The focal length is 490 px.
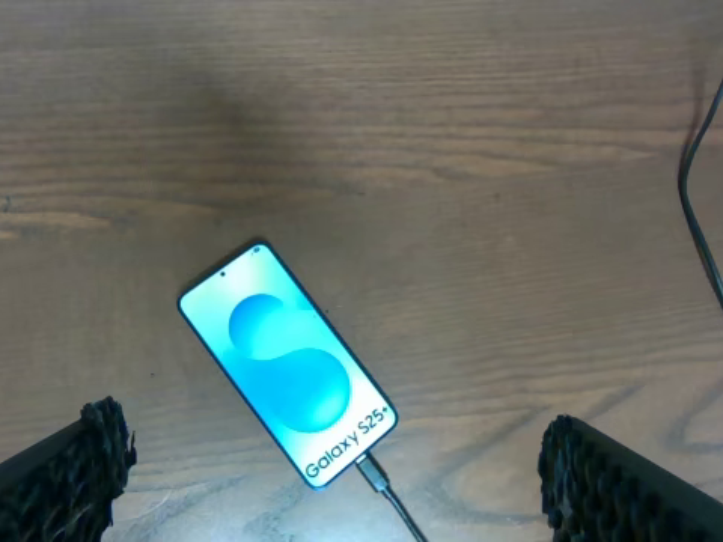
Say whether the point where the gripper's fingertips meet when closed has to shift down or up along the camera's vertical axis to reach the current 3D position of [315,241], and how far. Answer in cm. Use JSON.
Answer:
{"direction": "up", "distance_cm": 5.5}

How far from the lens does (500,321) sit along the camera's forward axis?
1.209 feet

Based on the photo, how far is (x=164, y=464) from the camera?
302 millimetres

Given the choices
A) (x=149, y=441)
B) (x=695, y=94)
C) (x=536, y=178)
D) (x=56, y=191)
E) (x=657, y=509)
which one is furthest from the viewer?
(x=695, y=94)

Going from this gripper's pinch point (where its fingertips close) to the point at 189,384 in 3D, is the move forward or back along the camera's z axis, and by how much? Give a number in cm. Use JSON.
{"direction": "forward", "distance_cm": 22.1}

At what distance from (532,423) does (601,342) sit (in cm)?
8.5

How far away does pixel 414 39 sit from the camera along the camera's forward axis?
0.410 m

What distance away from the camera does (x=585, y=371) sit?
37.3 centimetres

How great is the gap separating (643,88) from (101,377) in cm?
49.8

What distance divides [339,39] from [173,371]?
28.6 centimetres

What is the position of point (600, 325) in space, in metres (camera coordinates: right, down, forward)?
(0.182, 0.042, 0.384)

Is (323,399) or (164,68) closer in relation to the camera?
(323,399)

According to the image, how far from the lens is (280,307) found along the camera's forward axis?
32.8cm

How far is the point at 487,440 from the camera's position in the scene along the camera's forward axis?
34.7 centimetres

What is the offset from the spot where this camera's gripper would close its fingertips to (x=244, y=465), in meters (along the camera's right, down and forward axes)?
(-0.070, 0.092, 0.217)

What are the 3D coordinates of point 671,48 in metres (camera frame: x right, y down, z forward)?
(0.284, -0.204, 0.462)

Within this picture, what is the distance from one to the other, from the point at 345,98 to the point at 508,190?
148mm

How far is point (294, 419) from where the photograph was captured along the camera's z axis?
31.5 cm

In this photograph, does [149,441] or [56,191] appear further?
[56,191]

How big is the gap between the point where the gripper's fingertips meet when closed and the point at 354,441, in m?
0.239

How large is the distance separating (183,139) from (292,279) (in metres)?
0.133

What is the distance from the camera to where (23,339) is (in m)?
0.301

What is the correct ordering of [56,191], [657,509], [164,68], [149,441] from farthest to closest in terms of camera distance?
1. [164,68]
2. [56,191]
3. [149,441]
4. [657,509]

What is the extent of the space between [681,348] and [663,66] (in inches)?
10.03

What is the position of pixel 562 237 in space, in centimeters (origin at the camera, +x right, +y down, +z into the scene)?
(15.8, -2.7, 39.5)

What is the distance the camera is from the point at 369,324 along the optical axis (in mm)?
348

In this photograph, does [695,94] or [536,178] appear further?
[695,94]
